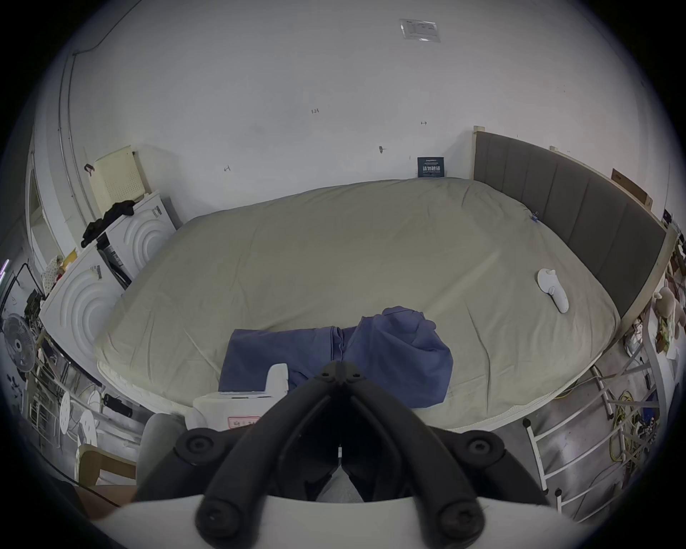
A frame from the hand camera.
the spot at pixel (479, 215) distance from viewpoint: 61.5 cm
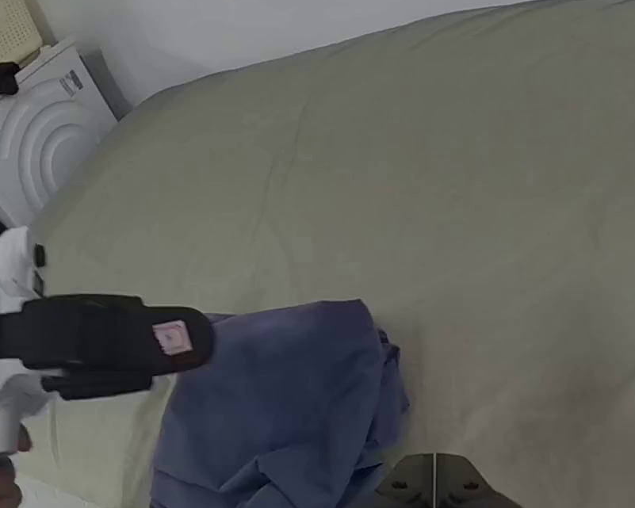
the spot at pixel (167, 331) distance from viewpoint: 24.1 cm
